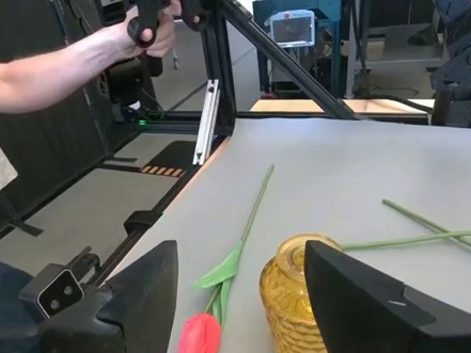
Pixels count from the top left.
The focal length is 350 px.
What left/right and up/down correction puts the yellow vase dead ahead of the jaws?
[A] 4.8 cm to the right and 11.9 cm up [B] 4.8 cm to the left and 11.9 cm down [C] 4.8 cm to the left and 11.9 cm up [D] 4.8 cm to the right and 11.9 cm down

[D]

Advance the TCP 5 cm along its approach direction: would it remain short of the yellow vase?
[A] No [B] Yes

[B]

